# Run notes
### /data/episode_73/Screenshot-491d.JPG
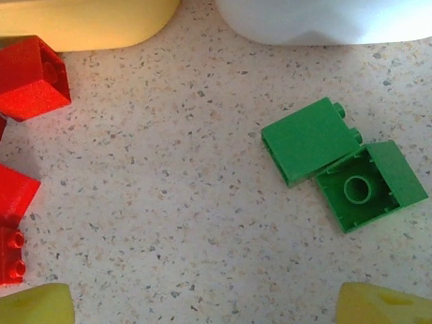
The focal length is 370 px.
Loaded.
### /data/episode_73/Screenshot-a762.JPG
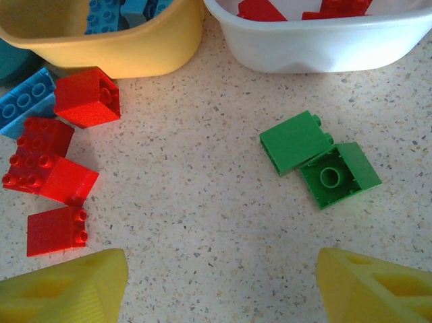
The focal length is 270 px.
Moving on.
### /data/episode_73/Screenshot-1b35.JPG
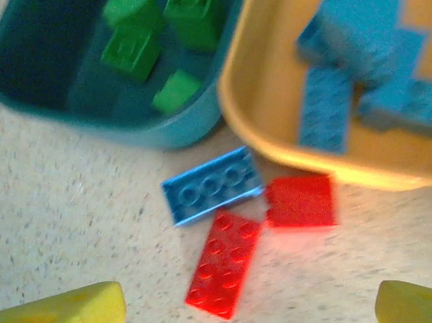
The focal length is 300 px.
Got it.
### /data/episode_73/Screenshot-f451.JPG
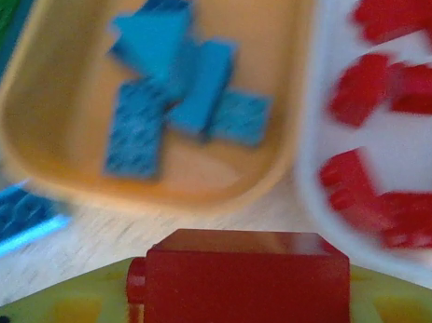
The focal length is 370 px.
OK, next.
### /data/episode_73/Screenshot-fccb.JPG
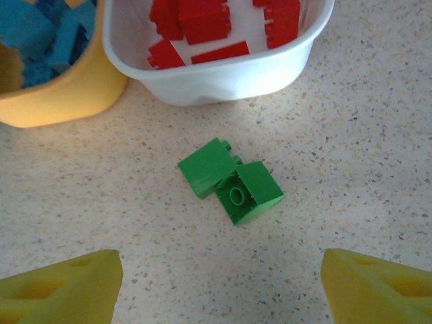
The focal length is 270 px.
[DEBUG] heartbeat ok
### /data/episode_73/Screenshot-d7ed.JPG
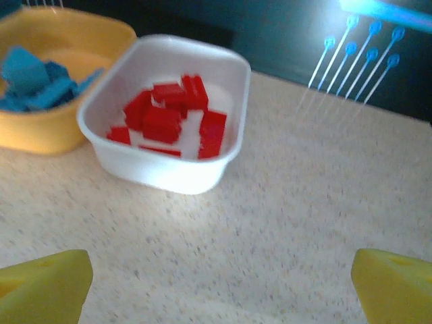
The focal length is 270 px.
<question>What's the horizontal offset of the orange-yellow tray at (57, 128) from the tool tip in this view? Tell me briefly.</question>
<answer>For the orange-yellow tray at (57, 128): 15.9cm to the left.</answer>
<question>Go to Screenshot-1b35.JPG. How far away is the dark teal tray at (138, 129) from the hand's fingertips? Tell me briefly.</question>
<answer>Roughly 11.5cm.</answer>
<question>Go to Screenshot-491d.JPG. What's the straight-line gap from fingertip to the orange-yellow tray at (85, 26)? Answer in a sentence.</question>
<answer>The fingertips are 16.8cm from the orange-yellow tray at (85, 26).</answer>
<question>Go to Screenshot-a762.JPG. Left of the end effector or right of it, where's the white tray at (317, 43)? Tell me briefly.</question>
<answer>Right.</answer>
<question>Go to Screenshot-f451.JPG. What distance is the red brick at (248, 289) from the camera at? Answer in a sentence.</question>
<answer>The depth is 6.3cm.</answer>
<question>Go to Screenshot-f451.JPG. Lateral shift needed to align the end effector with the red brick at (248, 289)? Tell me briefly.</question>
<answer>Approximately 0.2cm to the right.</answer>
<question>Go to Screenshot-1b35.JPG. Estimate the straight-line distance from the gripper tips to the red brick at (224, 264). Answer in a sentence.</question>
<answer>The red brick at (224, 264) is 9.6cm away.</answer>
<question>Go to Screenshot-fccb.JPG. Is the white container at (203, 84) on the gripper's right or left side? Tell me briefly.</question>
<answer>The white container at (203, 84)? left.</answer>
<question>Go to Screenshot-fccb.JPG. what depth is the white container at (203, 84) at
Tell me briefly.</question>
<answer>Looks like 18.8cm.</answer>
